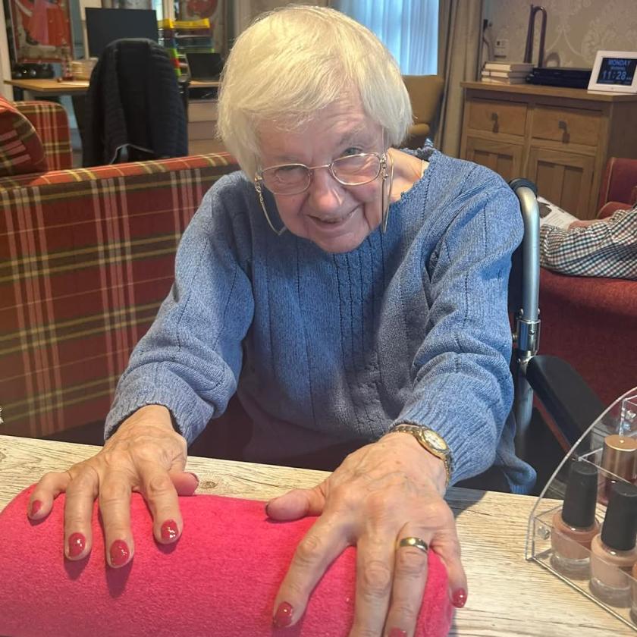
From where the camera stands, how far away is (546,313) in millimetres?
2174

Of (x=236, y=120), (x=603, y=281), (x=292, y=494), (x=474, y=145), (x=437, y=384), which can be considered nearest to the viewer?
(x=292, y=494)

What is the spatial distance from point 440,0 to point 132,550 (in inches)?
203

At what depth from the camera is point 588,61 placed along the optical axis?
15.0 ft

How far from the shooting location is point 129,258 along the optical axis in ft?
6.45

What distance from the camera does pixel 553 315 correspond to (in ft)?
7.05

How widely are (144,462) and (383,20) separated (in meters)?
5.34

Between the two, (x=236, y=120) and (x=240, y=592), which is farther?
(x=236, y=120)

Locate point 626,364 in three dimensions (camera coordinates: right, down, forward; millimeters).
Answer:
(870, 129, 2053)

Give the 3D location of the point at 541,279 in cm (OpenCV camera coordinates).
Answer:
(65, -11, 212)

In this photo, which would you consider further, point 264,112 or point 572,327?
point 572,327

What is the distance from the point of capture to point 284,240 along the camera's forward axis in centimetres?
116

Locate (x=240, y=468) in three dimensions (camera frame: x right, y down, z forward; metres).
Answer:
(-0.09, 0.17, 0.82)

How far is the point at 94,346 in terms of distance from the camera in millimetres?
2000

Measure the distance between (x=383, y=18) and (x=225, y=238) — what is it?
4.84 metres

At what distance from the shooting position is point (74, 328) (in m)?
1.95

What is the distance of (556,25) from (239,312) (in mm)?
4348

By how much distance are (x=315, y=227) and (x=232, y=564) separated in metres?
0.62

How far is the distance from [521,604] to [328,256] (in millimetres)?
661

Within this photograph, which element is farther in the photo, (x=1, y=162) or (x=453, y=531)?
(x=1, y=162)

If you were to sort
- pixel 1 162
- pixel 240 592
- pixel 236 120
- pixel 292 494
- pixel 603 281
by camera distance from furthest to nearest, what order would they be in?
pixel 603 281, pixel 1 162, pixel 236 120, pixel 292 494, pixel 240 592

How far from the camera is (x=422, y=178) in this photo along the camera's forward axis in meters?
1.15

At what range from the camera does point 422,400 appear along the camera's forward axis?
0.81 m
